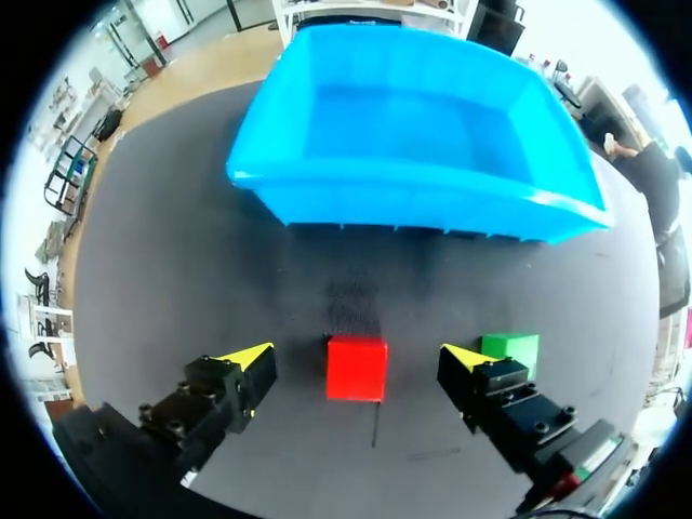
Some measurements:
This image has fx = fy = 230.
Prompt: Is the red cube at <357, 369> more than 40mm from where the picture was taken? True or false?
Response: True.

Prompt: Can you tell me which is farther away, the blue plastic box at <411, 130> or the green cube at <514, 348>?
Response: The blue plastic box.

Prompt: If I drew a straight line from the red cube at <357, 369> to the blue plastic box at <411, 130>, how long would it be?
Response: 17.2cm.

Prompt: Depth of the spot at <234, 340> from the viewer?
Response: 13.2cm.

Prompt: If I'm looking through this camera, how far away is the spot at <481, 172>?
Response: 14.9cm.

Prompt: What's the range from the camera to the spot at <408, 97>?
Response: 16.3cm.

